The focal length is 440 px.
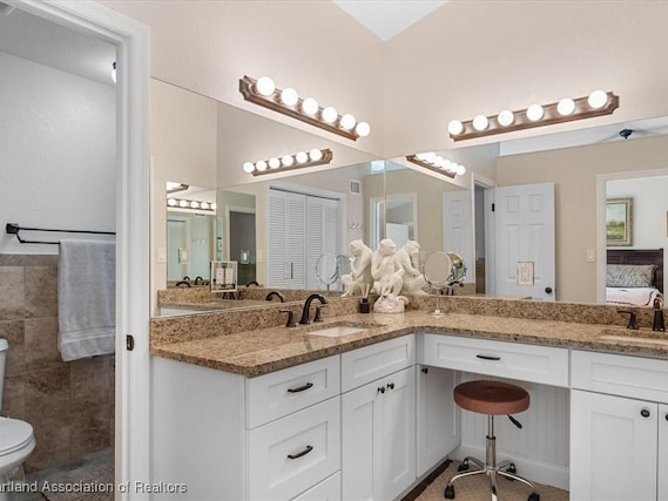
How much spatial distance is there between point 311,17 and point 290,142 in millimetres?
764

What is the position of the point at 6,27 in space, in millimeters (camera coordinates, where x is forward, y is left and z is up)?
(2222, 1614, 1101)

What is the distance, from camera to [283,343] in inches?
68.8

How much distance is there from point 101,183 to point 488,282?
2.49 metres

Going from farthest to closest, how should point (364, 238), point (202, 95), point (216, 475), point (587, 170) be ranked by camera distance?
point (364, 238) > point (587, 170) > point (202, 95) > point (216, 475)

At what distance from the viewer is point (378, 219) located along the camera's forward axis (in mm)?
2933

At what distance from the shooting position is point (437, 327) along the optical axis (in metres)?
2.14

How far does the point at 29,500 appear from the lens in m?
2.28

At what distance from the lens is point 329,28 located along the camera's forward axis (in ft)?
8.61

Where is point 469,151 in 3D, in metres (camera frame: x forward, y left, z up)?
(2.64, -0.82, 0.60)

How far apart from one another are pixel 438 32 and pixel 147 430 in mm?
2685

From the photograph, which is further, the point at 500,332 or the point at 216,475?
the point at 500,332

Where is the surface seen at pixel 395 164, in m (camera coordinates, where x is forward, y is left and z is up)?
(2.97, -0.42, 0.58)

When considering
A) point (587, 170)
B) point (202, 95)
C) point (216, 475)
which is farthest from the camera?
point (587, 170)

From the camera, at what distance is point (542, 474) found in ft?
7.64

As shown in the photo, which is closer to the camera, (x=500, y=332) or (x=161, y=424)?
(x=161, y=424)

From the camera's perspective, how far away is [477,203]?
264 centimetres

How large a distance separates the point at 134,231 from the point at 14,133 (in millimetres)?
1429

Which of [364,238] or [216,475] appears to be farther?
[364,238]

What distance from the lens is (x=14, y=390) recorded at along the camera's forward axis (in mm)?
2423

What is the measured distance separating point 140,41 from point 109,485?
7.36 feet

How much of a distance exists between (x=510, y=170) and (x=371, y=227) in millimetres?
917

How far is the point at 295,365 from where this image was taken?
4.93ft
